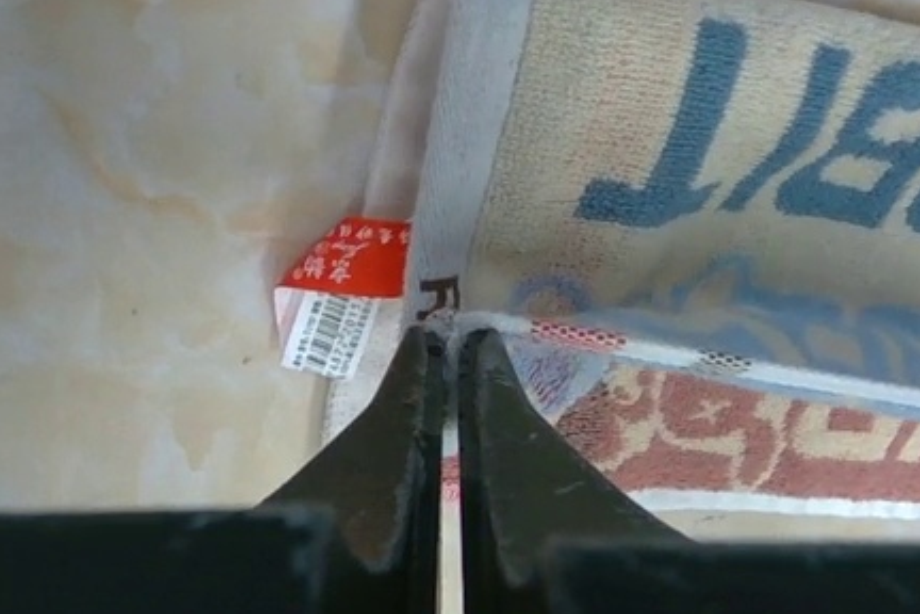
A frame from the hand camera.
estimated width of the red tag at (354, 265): 19 mm
